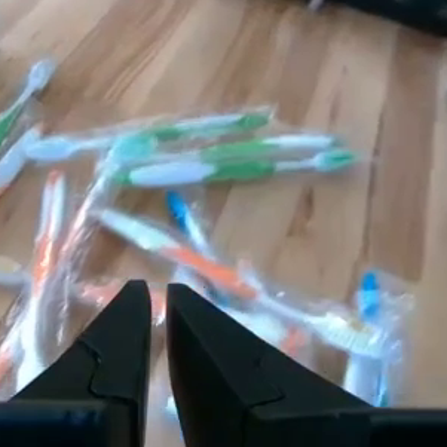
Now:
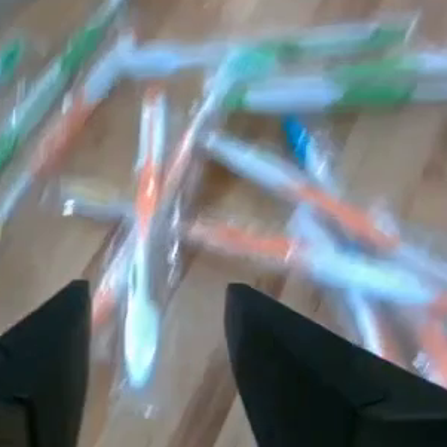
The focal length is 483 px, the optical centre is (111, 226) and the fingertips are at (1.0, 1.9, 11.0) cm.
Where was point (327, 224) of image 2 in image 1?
[202, 280]
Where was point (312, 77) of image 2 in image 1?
[189, 157]
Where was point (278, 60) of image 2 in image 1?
[160, 143]
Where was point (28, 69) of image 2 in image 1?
out of view
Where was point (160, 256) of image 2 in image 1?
[52, 314]
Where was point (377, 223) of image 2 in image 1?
[245, 276]
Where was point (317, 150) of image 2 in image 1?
[194, 218]
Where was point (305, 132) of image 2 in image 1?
[184, 204]
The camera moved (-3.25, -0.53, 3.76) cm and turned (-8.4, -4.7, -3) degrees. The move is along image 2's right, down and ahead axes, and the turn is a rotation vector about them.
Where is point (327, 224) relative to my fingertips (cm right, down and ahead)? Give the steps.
Match in image 1: (202, 280)
Lens distortion: small
Corrected for the turn = (202, 280) rotated by (8.4, 4.7, 3) degrees = (242, 215)
Shift in x = 242 - 327 = -85 px
Pixels from centre = 242 - 111 = 131 px
Depth = (focal length · move right - pixels from centre · move ahead) / shift = (483 · (-3.25) - 131 · 3.76) / (-85) = (-1569.75 - 492.56) / (-85) = -2062.31 / (-85) = 24.3 cm
Right of the camera = (x - centre x) · depth / focal length = (327 - 111) · 24.3 / 483 = 10.9 cm
Down from the camera = (y - centre y) · depth / focal length = (224 - 226) · 24.3 / 483 = -0.1 cm
Offset = (right, down, depth) - fingertips = (10.9, -0.1, 24.3) - (1.0, 1.9, 11.0) = (9.9, -2.0, 13.3) cm
Would the fingertips close on that exact spot? no
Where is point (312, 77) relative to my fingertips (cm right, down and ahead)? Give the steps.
Match in image 1: (189, 157)
Lens distortion: small
Corrected for the turn = (189, 157) rotated by (8.4, 4.7, 3) degrees = (239, 86)
Shift in x = 239 - 312 = -73 px
Pixels from centre = 239 - 111 = 128 px
Depth = (focal length · move right - pixels from centre · move ahead) / shift = (483 · (-3.25) - 128 · 3.76) / (-73) = (-1569.75 - 481.28) / (-73) = -2051.03 / (-73) = 28.1 cm
Right of the camera = (x - centre x) · depth / focal length = (312 - 111) · 28.1 / 483 = 11.7 cm
Down from the camera = (y - centre y) · depth / focal length = (77 - 226) · 28.1 / 483 = -8.7 cm
Offset = (right, down, depth) - fingertips = (11.7, -8.7, 28.1) - (1.0, 1.9, 11.0) = (10.7, -10.6, 17.1) cm
Would the fingertips close on that exact spot? no
